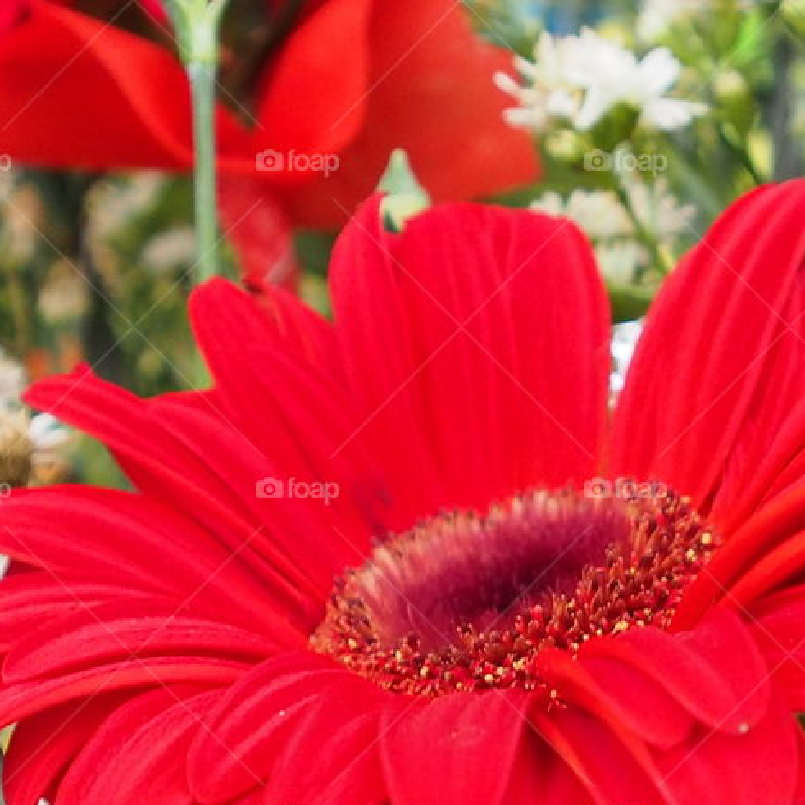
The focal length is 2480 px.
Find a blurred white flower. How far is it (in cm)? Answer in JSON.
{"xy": [594, 84], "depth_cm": 26.7}
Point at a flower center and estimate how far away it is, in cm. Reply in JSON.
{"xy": [513, 586], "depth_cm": 25.0}
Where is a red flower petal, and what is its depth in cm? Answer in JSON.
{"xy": [720, 338], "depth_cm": 22.5}
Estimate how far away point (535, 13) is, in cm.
31.7
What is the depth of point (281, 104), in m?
0.272
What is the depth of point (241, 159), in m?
0.272
